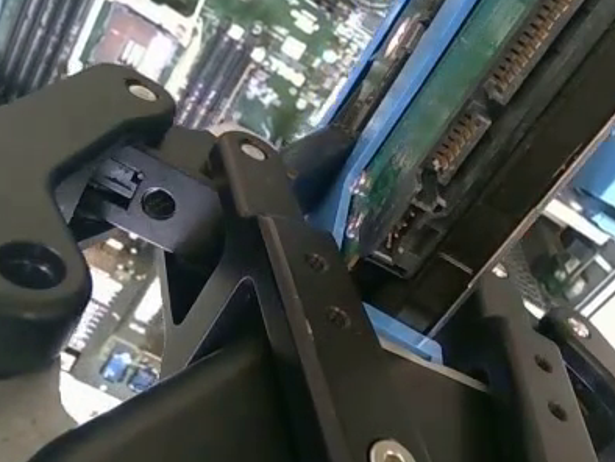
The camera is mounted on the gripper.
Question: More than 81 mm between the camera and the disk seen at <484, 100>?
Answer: Yep.

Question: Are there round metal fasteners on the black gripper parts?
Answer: Yes, there are

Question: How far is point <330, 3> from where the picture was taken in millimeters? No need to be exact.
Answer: Approximately 422 mm.

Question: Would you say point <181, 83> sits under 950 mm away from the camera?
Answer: Yep.

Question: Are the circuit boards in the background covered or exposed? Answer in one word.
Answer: Exposed

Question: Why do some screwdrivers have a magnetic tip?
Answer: A magnetic tip holds steel screws in place so they are less likely to fall off.

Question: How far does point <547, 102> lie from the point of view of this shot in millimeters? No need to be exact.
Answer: Approximately 100 mm.

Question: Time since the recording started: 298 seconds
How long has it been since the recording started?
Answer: 298 seconds

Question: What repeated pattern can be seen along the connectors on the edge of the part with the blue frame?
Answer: Rows of narrow ridges

